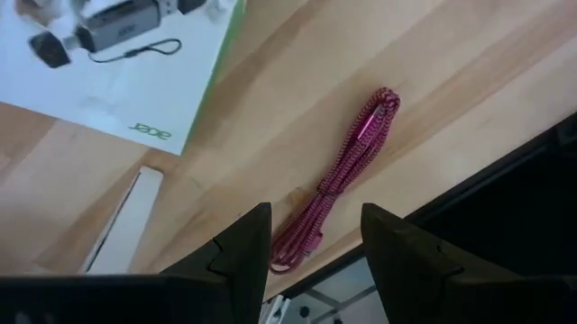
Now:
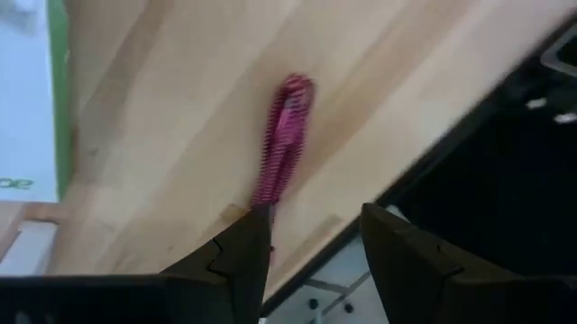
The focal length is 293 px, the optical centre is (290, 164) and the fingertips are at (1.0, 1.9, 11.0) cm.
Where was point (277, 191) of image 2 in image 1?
[344, 183]
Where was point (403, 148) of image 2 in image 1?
[442, 177]
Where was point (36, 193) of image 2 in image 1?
[169, 144]
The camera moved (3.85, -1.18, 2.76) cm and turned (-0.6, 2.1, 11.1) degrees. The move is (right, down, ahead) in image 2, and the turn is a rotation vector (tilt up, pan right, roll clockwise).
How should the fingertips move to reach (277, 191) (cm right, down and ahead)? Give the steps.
Same point in image 1: (344, 183)
Lens distortion: small
With the camera's turn undone = (344, 183) rotated by (0.6, -2.1, -11.1) degrees = (335, 170)
Parallax in x = 335 − 277 = 58 px
Pixels from centre = 335 − 290 = 45 px
Depth = (focal length × move right − pixels from centre × move ahead) ÷ parallax = (293 × 3.85 − 45 × 2.76) ÷ 58 = (1128.05 − 124.2) ÷ 58 = 1003.85 ÷ 58 = 17.3 cm
Right of the camera = (x − centre x) × depth ÷ focal length = (277 − 290) × 17.3 ÷ 293 = -0.8 cm
Down from the camera = (y − centre y) × depth ÷ focal length = (191 − 164) × 17.3 ÷ 293 = 1.6 cm
Offset = (right, down, depth) − fingertips = (-0.8, 1.6, 17.3) − (1.0, 1.9, 11.0) = (-1.8, -0.3, 6.3) cm
If I closed now, would that point be between the fingertips? no
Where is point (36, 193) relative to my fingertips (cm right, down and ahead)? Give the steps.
Same point in image 1: (169, 144)
Lens distortion: small
With the camera's turn undone = (169, 144) rotated by (0.6, -2.1, -11.1) degrees = (154, 166)
Parallax in x = 154 − 36 = 118 px
Pixels from centre = 154 − 290 = -136 px
Depth = (focal length × move right − pixels from centre × move ahead) ÷ parallax = (293 × 3.85 − (-136) × 2.76) ÷ 118 = (1128.05 − (-375.36)) ÷ 118 = 1503.41 ÷ 118 = 12.7 cm
Right of the camera ≈ -11.2 cm
Down from the camera ≈ 1.2 cm
Offset = (right, down, depth) − fingertips = (-11.2, 1.2, 12.7) − (1.0, 1.9, 11.0) = (-12.2, -0.7, 1.7) cm
If I closed now, would that point be between the fingertips? no
